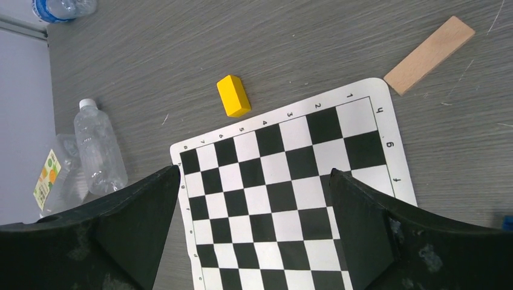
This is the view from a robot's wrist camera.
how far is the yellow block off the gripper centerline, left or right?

left: 2.6 cm

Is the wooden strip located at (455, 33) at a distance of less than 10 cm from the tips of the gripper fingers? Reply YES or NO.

NO

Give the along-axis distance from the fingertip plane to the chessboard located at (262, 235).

4.7 cm

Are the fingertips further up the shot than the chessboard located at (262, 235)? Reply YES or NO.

YES

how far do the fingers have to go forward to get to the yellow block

17.8 cm

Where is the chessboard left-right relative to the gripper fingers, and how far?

right: 0.9 cm

